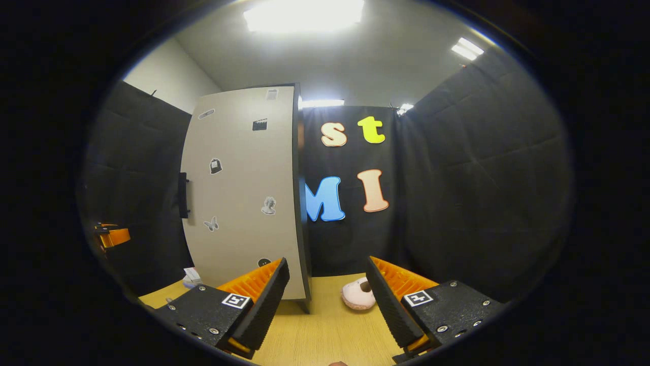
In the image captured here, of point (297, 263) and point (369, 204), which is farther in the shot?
point (369, 204)

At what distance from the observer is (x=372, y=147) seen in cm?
33.7

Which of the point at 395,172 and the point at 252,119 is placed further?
the point at 395,172

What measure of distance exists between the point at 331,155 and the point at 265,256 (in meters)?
0.262

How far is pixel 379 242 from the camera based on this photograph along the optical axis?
0.947ft

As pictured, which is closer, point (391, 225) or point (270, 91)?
point (270, 91)

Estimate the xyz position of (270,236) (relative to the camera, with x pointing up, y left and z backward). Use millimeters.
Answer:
(-46, 46, -121)

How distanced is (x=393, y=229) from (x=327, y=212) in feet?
0.450

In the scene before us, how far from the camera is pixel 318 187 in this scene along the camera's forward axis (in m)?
0.311

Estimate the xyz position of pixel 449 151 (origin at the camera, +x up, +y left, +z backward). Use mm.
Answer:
(67, -206, -209)

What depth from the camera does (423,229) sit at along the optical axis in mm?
247

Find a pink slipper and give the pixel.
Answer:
(358, 295)

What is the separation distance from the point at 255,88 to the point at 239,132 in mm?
58

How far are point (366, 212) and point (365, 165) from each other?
0.109m

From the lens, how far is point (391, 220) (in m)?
0.295

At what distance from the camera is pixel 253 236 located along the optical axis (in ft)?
0.389

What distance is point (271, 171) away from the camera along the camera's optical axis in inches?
4.86

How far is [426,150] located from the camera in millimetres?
263
